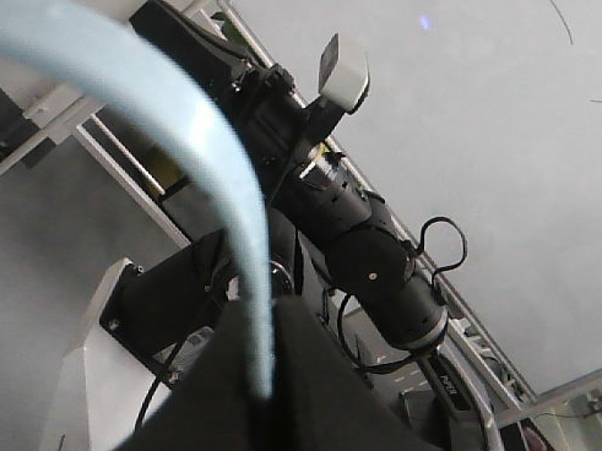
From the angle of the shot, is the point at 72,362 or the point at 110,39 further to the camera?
the point at 72,362

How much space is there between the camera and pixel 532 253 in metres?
1.236

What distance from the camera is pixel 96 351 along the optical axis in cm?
48.4

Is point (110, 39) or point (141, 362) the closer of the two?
point (110, 39)

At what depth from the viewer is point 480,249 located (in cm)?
124.4

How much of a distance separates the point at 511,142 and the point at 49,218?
1.262m

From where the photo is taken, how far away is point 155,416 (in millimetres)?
77

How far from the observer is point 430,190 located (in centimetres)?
122.9

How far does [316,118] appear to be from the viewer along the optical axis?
1.291 feet

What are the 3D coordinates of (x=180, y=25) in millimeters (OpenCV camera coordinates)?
(-79, -131, 386)

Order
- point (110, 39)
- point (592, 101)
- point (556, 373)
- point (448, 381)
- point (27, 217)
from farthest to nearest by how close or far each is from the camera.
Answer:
point (27, 217), point (556, 373), point (592, 101), point (448, 381), point (110, 39)

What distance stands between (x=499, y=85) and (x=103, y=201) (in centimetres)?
134.6

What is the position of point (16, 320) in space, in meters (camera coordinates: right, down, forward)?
(-0.697, 0.233, 1.475)

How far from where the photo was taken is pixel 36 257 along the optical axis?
1612mm

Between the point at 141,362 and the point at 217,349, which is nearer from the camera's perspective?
the point at 217,349

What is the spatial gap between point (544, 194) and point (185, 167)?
3.988ft

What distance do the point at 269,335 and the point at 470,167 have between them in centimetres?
115.5

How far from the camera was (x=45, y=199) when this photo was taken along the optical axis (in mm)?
1751

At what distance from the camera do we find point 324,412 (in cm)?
7.9

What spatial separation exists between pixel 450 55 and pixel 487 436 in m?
0.838

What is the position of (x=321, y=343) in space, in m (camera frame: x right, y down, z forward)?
(0.003, 0.019, 0.098)

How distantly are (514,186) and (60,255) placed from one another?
3.986 feet

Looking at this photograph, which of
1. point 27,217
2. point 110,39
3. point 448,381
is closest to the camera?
point 110,39
